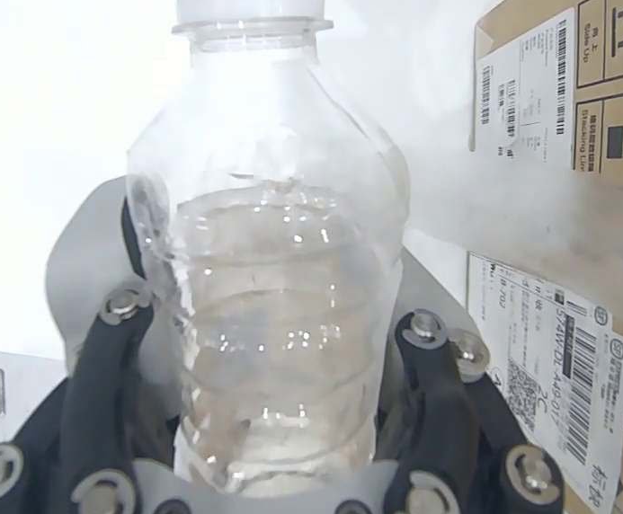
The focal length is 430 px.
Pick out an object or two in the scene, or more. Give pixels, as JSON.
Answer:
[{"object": "clear plastic water bottle", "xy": [256, 170]}]

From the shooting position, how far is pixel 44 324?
293mm

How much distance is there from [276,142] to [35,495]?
0.071 meters

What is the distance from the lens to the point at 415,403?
0.277ft

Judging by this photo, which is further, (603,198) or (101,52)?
(101,52)

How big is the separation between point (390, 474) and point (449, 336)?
0.041 metres

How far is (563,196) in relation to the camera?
0.181 meters

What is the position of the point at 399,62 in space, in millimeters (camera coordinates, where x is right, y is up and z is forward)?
(56, 122, 266)

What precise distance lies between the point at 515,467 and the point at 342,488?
0.104 feet

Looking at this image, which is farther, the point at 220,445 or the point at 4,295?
the point at 4,295

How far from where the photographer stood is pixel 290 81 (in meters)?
0.079

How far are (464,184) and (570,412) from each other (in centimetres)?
14.3

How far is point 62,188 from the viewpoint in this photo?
272 millimetres

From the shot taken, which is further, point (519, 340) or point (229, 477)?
point (519, 340)

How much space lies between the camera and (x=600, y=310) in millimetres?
171

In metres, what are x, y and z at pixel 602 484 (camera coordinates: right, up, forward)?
(0.109, -0.085, 0.172)

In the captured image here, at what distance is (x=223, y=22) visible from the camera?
0.243ft

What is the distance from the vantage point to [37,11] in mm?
244
